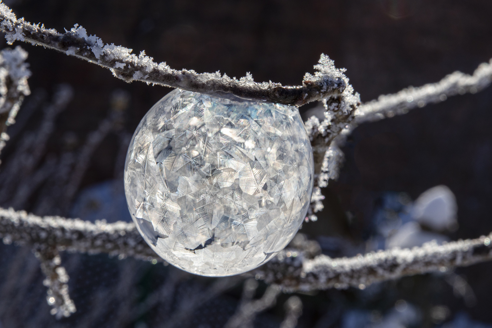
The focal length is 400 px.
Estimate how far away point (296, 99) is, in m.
0.10
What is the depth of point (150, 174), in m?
0.11
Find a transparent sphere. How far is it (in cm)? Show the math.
Location: (219, 180)
Edges: (126, 192), (313, 165)
Apparent size = √((313 − 126)² + (192 − 165)²) = 189 px
True size ≈ 5.0 cm
Distance = focal length × true size ÷ apparent size = 400 × 5.0 ÷ 189 = 10.6 cm
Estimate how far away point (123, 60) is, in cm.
9.7
